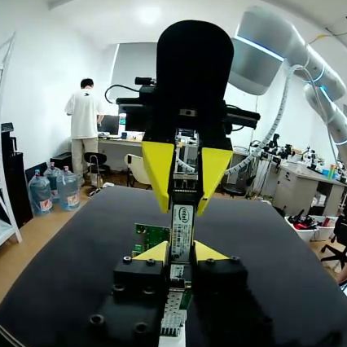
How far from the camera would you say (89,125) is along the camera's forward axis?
74.17 inches

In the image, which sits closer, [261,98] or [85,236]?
[85,236]

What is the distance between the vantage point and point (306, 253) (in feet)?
1.083

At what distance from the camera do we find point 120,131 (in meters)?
2.929

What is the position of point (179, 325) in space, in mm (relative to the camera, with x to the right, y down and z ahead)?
(4, 134, 107)

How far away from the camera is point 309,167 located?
2314mm

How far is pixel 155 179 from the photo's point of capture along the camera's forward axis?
4.96 inches

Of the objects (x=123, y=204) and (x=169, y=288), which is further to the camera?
(x=123, y=204)

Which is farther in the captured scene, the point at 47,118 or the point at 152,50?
the point at 152,50

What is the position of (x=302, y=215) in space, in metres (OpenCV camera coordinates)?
(1.566, 0.502, 1.607)

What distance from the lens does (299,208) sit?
1593 millimetres

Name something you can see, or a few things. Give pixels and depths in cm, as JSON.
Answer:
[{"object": "module", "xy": [181, 218], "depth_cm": 10.6}]

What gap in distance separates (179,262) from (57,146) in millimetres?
2712

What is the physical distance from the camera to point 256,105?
2631 mm

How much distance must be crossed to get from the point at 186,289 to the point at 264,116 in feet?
10.634

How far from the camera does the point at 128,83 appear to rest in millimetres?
2762

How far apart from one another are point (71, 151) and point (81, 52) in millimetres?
1752
